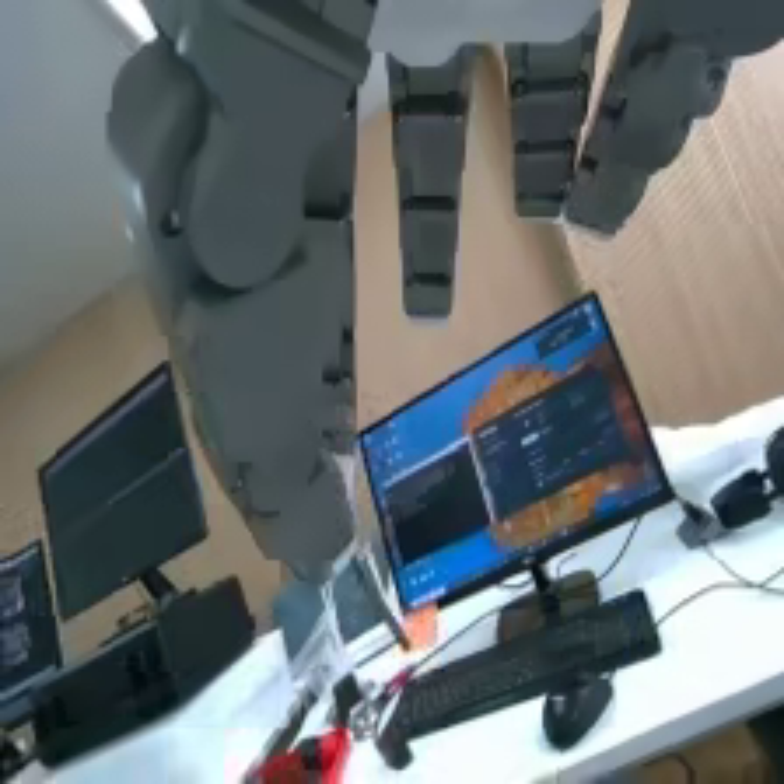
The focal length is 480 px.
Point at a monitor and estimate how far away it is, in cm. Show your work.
Position in the image: (533, 449)
Edges: (380, 516), (633, 396)
Size in pixels = √((633 − 380)² + (516 − 396)²) = 280 px
Physical size ≈ 53.2 cm
Distance from the camera = focal length × physical size / size in pixels = 480 × 53.2 / 280 = 91.2 cm
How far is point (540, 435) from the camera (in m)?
0.93
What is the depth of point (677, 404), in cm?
223.8
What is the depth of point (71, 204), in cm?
264.9
